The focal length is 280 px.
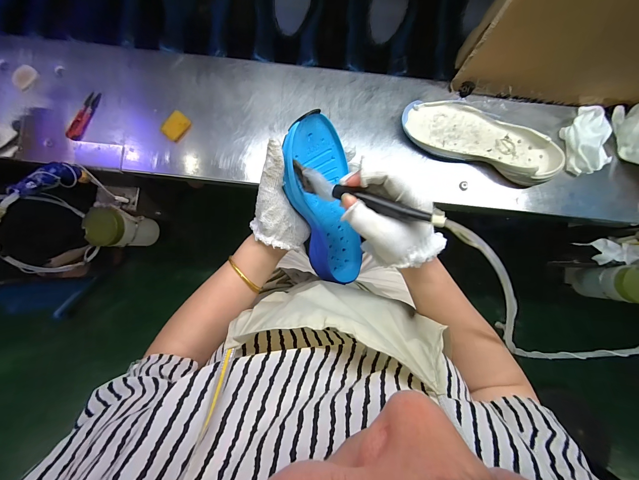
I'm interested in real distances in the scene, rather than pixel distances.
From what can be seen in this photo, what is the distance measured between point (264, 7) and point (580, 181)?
28.43 inches

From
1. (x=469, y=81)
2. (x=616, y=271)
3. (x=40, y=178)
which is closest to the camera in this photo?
(x=40, y=178)

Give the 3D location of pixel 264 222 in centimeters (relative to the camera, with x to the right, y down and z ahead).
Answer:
(-6.2, -2.0, 32.3)

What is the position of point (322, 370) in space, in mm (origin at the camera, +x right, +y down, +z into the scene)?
(3, 112, 245)

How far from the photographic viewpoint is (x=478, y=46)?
17.27 inches

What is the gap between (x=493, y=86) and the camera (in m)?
0.521

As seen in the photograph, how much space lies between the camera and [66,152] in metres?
0.564

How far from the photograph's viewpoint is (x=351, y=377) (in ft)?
0.812

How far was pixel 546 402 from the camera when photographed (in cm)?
122.1

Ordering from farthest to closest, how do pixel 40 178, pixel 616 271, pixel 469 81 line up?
pixel 616 271 > pixel 469 81 > pixel 40 178

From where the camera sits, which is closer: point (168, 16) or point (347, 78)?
point (347, 78)

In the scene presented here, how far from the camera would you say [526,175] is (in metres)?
0.495

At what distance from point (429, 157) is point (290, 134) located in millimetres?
343

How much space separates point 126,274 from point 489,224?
1484mm

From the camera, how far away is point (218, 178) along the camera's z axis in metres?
0.541

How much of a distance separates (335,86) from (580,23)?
0.367 meters

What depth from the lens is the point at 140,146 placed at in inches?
21.18

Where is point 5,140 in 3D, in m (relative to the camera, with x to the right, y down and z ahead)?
(-0.607, -0.193, 0.549)

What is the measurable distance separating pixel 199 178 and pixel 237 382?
1.400 ft

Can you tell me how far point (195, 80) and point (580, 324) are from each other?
1479mm

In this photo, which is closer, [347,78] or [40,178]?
[40,178]

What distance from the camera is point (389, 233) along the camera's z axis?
0.892 ft

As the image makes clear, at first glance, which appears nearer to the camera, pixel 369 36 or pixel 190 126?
pixel 190 126
